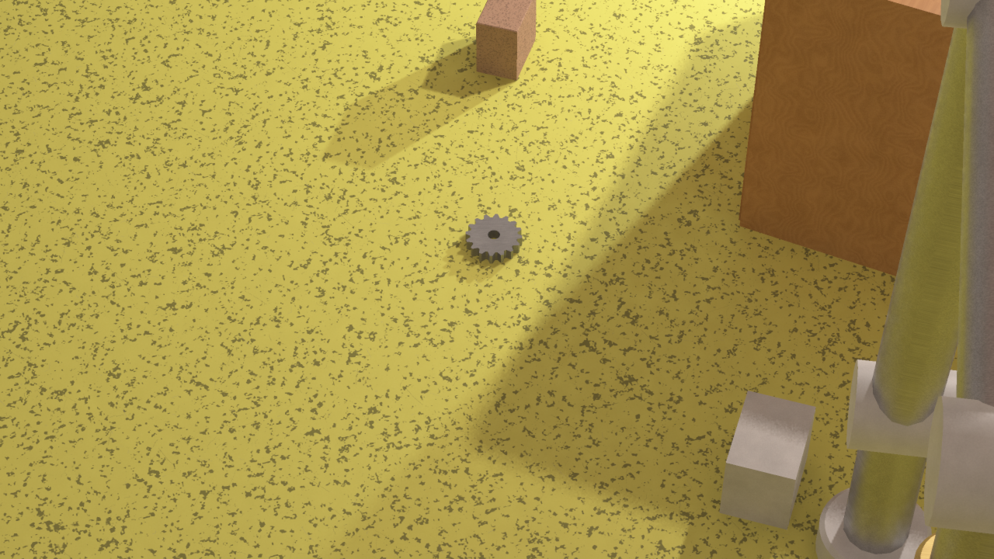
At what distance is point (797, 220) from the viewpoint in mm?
2048

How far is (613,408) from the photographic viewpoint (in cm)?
194.5

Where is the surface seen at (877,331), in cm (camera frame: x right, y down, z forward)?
(33.4, 4.6, 200.2)

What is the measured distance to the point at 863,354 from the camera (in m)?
1.99

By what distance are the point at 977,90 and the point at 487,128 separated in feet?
3.15

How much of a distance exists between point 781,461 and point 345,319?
0.42m

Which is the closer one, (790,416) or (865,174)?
(790,416)

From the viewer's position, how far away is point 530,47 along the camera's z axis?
7.331 feet

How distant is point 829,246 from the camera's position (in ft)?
6.74

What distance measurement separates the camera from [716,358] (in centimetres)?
198.2

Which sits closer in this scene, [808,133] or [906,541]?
[906,541]

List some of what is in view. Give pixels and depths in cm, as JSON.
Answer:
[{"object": "gear", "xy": [490, 246], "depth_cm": 205.4}]

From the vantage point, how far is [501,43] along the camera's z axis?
2181 mm

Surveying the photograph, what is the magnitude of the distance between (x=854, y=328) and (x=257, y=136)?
0.59 meters

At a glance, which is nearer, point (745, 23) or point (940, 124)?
point (940, 124)

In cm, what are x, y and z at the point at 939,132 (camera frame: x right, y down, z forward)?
(27.2, -9.1, 140.7)

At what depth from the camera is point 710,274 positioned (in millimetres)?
2046

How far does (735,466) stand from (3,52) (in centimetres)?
87.4
